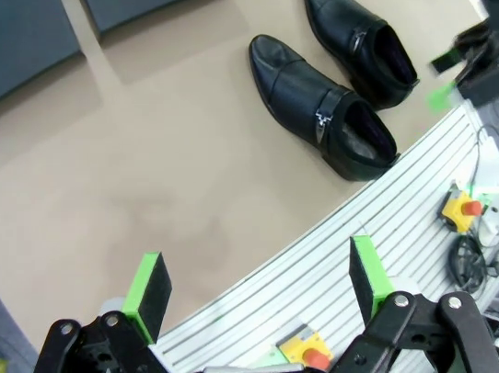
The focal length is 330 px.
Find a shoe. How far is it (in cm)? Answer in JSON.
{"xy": [314, 107], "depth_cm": 43.7}
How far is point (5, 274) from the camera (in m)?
0.351
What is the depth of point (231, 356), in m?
0.553
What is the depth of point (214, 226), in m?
0.446
